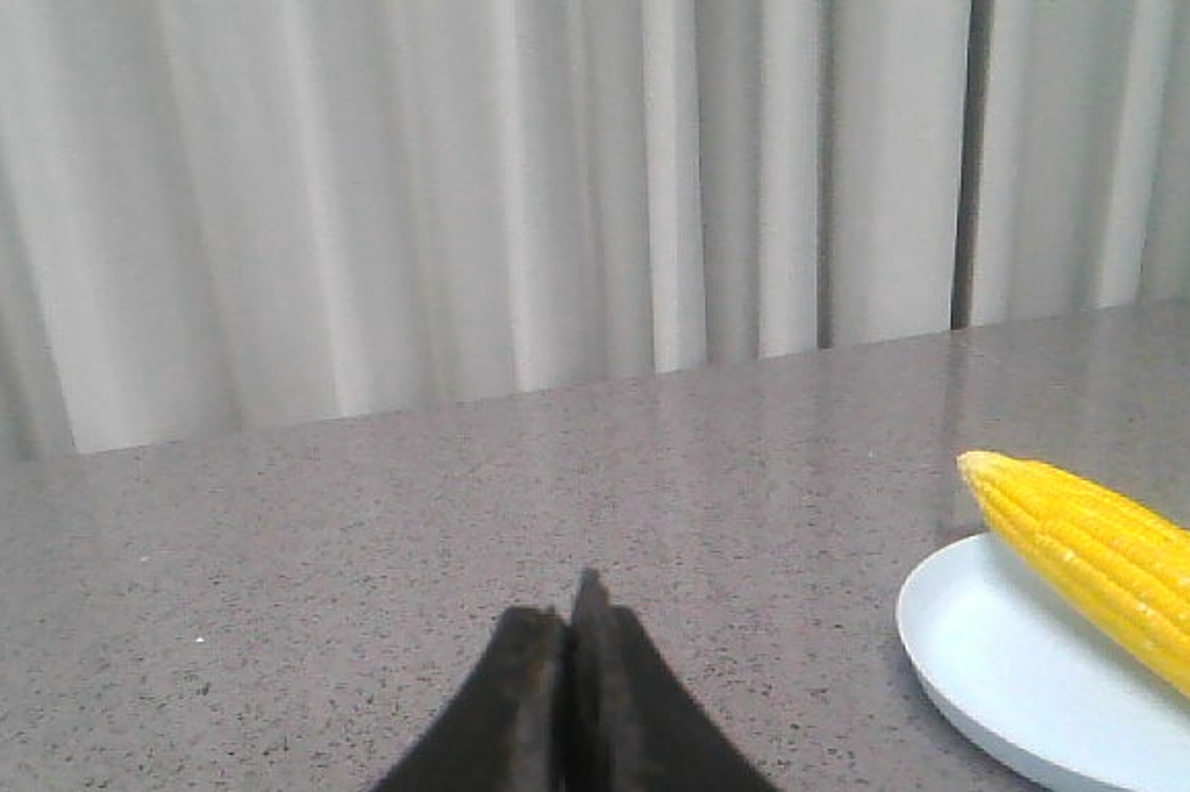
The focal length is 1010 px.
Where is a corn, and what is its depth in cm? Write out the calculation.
Position in the image: (1118, 576)
Endpoints: (1080, 609), (1155, 513)
Apparent size = √((1155 − 1080)² + (609 − 513)²) = 122 px
True size ≈ 4.8 cm
Distance from the camera = focal length × true size / apparent size = 1010 × 4.8 / 122 = 39.7 cm
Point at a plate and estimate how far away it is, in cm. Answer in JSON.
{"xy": [1026, 683], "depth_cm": 38.8}
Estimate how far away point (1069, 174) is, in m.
0.807
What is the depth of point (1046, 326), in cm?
79.8
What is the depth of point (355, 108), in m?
0.674
